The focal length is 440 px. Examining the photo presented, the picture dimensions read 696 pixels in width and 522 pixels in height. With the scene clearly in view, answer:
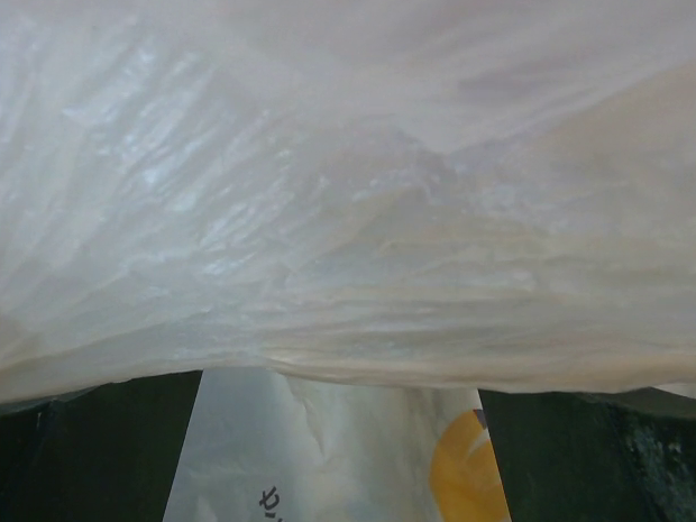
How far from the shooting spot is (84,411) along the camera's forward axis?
0.081m

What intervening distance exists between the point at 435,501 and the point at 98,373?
158mm

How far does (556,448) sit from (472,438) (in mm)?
113

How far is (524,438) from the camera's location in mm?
99

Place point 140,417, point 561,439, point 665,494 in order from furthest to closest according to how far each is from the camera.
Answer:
point 140,417 → point 561,439 → point 665,494

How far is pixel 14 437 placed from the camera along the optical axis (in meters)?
0.065

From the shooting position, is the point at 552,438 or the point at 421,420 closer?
the point at 552,438

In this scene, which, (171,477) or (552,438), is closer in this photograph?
(552,438)

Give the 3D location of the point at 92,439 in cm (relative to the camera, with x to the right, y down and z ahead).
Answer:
(-4.9, 3.4, 8.4)

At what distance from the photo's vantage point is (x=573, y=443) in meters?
0.077

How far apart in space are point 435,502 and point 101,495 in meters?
0.149

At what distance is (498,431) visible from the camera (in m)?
0.116

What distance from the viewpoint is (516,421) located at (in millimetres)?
104

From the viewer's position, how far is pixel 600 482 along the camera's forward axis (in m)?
0.069

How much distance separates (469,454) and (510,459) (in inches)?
3.40

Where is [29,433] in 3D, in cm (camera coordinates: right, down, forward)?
(-4.9, 2.7, 6.8)

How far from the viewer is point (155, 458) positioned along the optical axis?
0.359ft

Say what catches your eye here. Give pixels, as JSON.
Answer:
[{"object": "bag", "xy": [351, 192]}]
